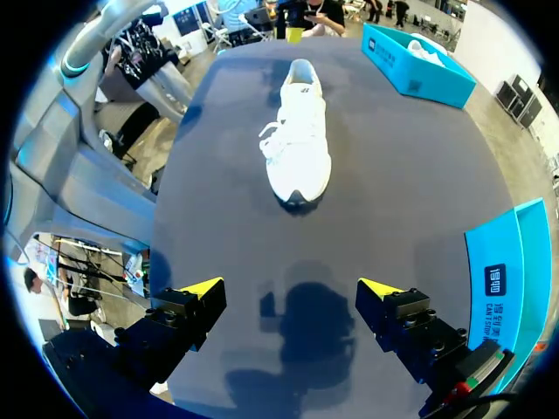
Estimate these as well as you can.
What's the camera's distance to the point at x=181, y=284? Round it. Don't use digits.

Twenty-seven centimetres.

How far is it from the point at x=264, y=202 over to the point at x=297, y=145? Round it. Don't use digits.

Eleven centimetres.

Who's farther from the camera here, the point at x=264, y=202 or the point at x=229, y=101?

The point at x=229, y=101.

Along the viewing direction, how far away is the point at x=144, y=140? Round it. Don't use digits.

One hundred sixty-four centimetres.

